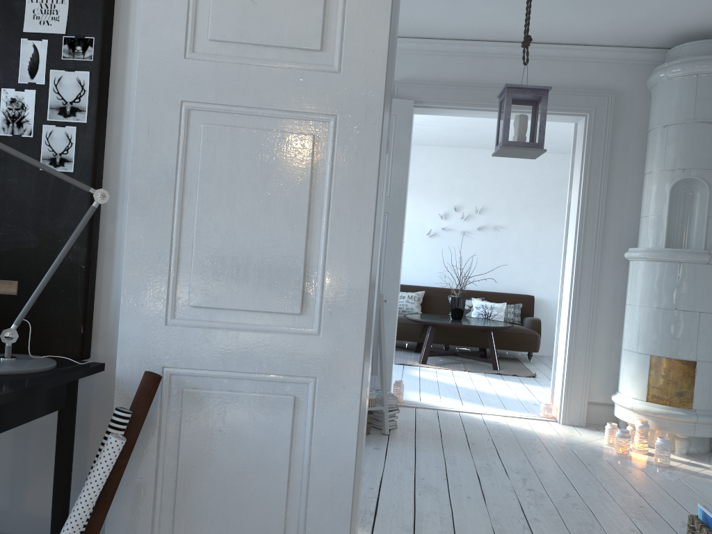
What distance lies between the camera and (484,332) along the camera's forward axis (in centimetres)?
769

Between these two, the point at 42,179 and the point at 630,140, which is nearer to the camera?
the point at 42,179

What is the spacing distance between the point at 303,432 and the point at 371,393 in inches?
92.2

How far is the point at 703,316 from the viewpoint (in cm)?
396

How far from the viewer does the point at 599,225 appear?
4580 millimetres

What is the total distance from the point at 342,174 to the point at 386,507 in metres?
1.73

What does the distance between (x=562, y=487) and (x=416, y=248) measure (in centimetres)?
571

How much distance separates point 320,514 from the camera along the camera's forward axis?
171 centimetres

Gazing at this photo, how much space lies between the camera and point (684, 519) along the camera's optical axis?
9.61 feet

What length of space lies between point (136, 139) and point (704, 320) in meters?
3.71

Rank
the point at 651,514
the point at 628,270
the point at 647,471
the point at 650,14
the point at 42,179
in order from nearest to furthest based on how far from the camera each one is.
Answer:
1. the point at 42,179
2. the point at 651,514
3. the point at 647,471
4. the point at 650,14
5. the point at 628,270

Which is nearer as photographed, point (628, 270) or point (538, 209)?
point (628, 270)

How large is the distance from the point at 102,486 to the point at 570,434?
3631 millimetres

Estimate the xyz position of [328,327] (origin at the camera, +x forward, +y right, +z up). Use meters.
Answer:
(1.69, -0.08, -0.14)

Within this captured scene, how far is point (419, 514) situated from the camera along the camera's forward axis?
2747 millimetres

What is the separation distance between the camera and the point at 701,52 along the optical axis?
406cm

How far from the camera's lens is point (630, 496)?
3.19 metres

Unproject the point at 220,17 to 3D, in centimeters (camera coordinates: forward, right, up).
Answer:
(165, -36, 70)

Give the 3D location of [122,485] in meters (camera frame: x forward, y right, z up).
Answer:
(1.67, -0.63, -0.56)

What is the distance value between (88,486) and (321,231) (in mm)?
845

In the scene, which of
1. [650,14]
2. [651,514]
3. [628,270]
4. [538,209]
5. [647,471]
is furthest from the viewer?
[538,209]

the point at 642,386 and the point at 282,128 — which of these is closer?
the point at 282,128

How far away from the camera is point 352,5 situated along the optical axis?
5.47ft
